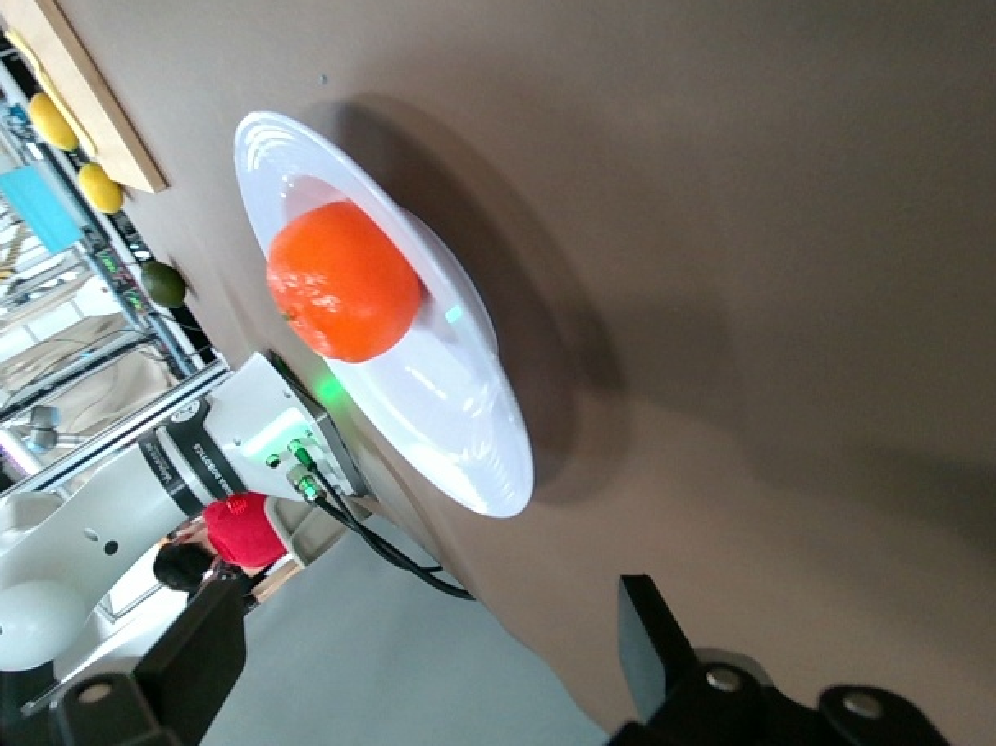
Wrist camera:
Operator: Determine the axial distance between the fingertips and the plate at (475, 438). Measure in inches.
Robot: 5.9 in.
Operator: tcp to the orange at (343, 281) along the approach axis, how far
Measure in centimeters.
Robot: 11.7 cm.
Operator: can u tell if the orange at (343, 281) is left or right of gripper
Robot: Left.
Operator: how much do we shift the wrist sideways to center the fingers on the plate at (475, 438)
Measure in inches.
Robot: 0.5 in right.
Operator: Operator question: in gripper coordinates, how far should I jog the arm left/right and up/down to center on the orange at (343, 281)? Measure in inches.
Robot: 1.7 in left; 3.1 in up.
